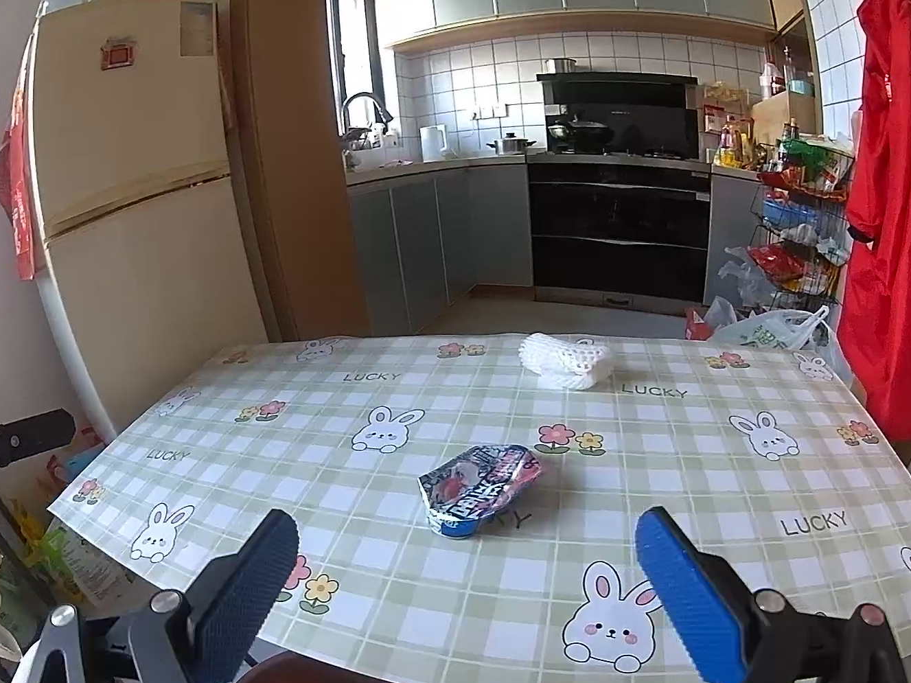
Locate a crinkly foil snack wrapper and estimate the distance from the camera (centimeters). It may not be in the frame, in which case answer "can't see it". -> (480, 482), 39.2 cm
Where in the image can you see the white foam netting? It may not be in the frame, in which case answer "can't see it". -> (566, 362)
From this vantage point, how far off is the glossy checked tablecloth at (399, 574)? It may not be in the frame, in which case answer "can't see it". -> Somewhere near 33.2 cm.
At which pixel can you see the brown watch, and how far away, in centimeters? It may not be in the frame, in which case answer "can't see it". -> can't see it
